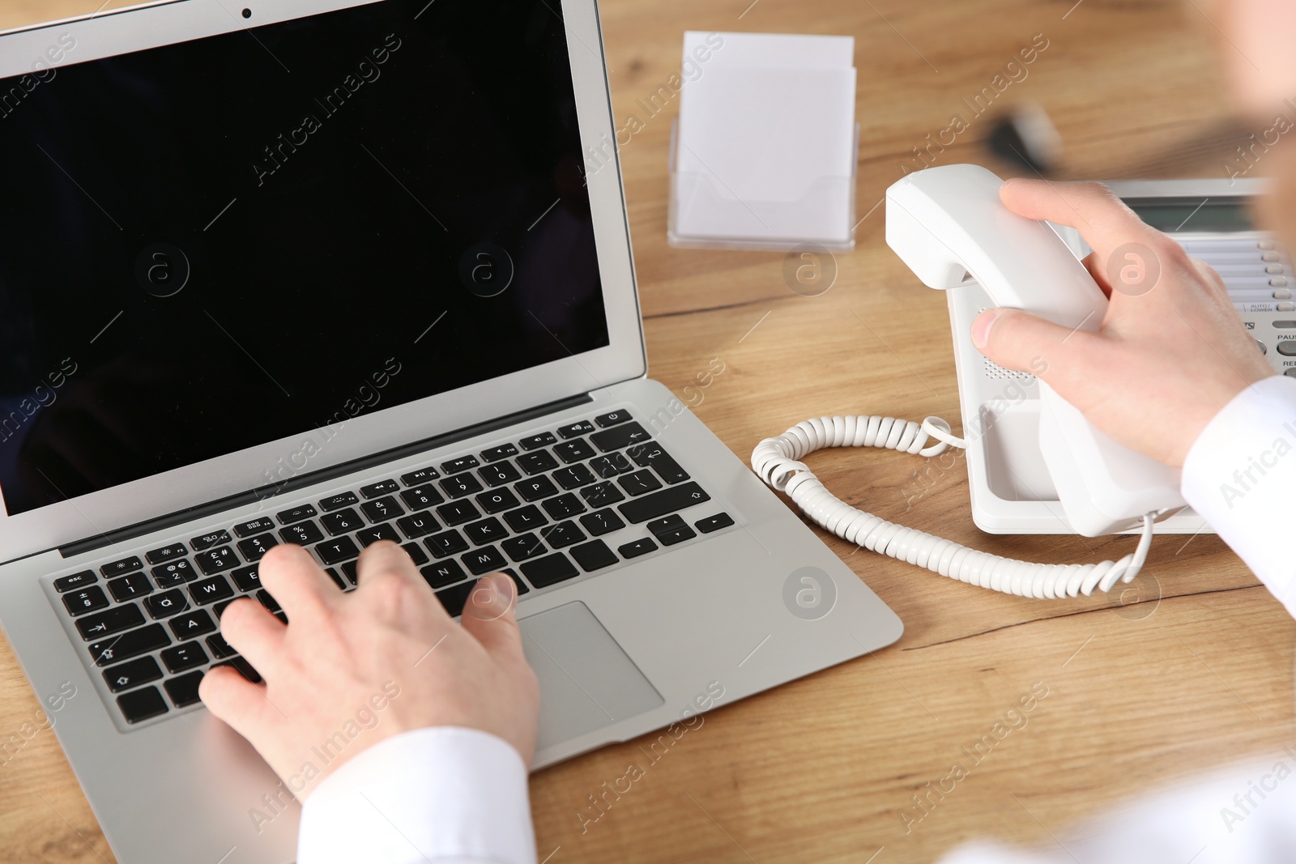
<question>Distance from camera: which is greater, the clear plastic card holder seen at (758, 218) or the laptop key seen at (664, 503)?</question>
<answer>I'd go with the clear plastic card holder.</answer>
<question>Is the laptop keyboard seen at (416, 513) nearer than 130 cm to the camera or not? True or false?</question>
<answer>true</answer>
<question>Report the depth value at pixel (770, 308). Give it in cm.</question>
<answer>78.7 cm from the camera.</answer>
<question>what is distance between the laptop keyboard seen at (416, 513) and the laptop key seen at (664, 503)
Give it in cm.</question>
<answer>Estimated: 10.2 cm.</answer>
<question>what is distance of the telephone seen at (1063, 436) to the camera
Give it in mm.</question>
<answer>I'd estimate 605 mm.</answer>
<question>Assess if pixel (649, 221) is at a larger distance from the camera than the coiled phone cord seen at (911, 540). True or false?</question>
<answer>true</answer>
